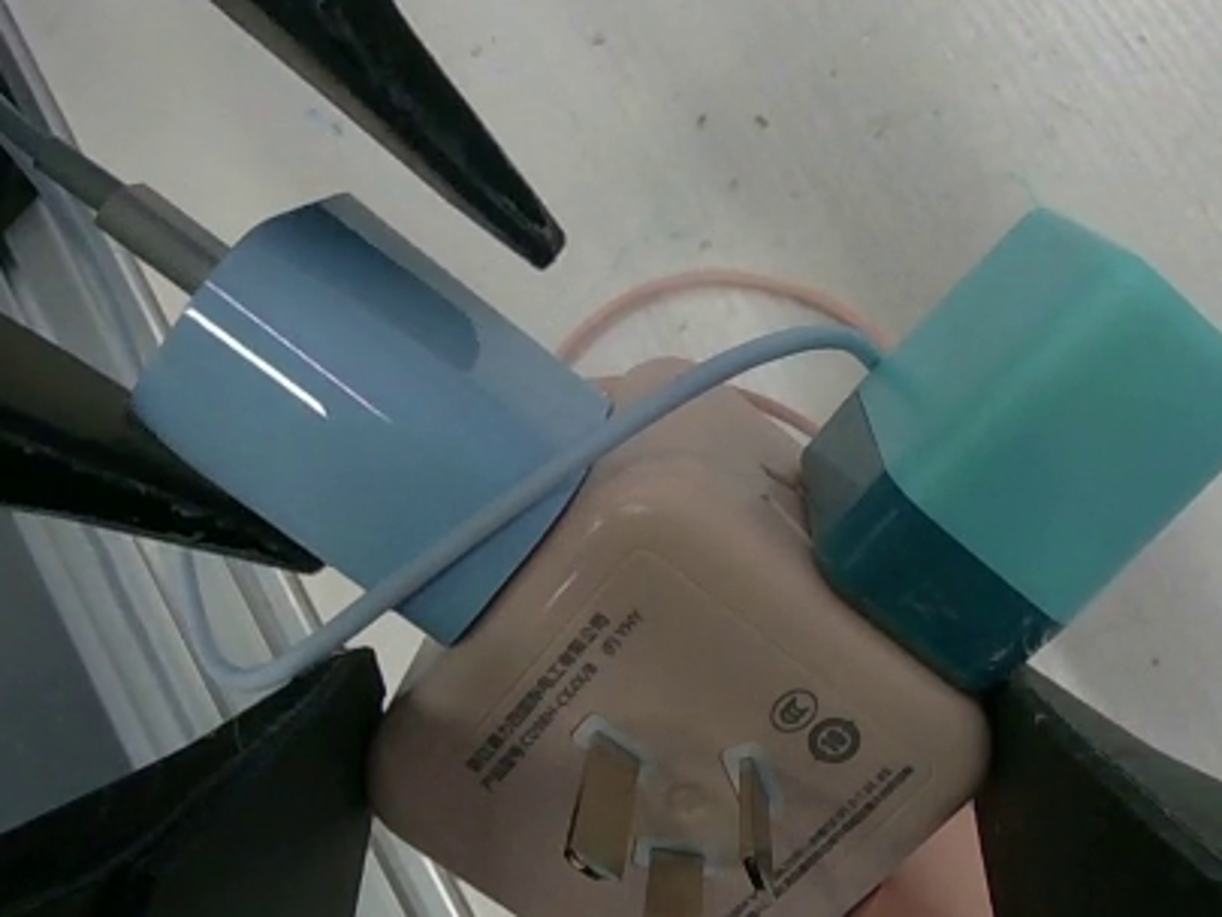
### If this photo is mirrored horizontally, which side of the teal plug near x=1063, y=405 will the white plug near x=674, y=752 be on, left or right?
right

### If a robot asked for the item further left, in the camera's view, chose wrongly, which did it take, the white plug near x=674, y=752 or the teal plug near x=1063, y=405?
the teal plug

